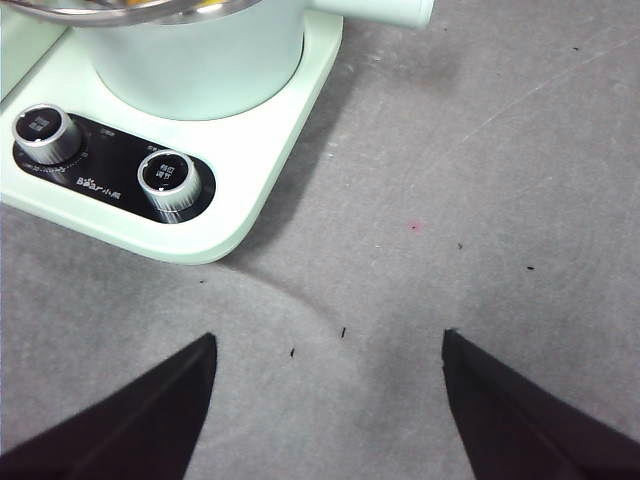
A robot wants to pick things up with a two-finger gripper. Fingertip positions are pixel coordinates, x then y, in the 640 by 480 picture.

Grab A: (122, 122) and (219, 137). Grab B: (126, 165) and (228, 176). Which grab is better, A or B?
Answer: B

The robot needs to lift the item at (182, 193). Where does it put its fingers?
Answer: [[130, 180], [217, 190]]

